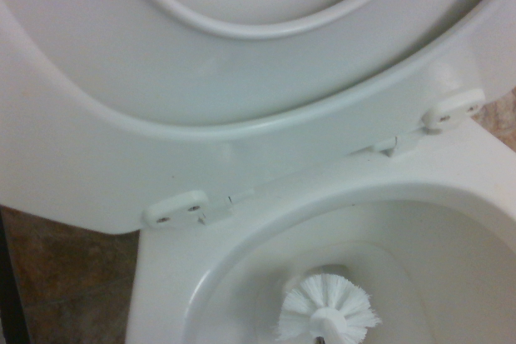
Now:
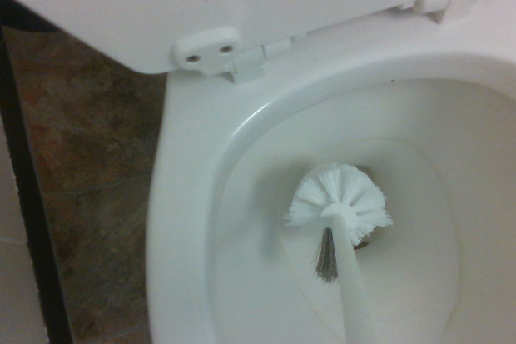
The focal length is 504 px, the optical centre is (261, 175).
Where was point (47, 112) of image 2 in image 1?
[27, 222]
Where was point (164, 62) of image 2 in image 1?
[135, 224]
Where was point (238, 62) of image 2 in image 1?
[206, 211]
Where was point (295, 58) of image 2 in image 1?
[260, 199]
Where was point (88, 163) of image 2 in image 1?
[70, 271]
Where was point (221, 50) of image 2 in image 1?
[190, 209]
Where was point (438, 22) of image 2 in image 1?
[388, 155]
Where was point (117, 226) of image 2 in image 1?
[100, 333]
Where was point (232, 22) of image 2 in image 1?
[198, 186]
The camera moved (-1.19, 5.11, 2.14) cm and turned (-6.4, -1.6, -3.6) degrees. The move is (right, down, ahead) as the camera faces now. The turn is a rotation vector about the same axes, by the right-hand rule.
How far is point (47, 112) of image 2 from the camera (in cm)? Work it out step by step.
In image 1: (27, 222)
Lens distortion: small
Without the rotation = (27, 222) rotated by (6.4, 1.6, 3.6) degrees = (44, 151)
Shift in y = 151 - 112 = 39 px
Pixels from centre = 151 - 175 = -24 px
Depth = (focal length * move down - pixels from centre * move ahead) / shift = (504 * 5.11 - (-24) * 2.14) / 39 = (2575.44 - (-51.36)) / 39 = 2626.8 / 39 = 67.4 cm
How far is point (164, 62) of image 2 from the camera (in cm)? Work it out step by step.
In image 1: (135, 224)
Lens distortion: small
Without the rotation = (135, 224) rotated by (6.4, 1.6, 3.6) degrees = (149, 160)
Shift in y = 160 - 62 = 98 px
Pixels from centre = 160 - 175 = -15 px
Depth = (focal length * move down - pixels from centre * move ahead) / shift = (504 * 5.11 - (-15) * 2.14) / 98 = (2575.44 - (-32.1)) / 98 = 2607.54 / 98 = 26.6 cm
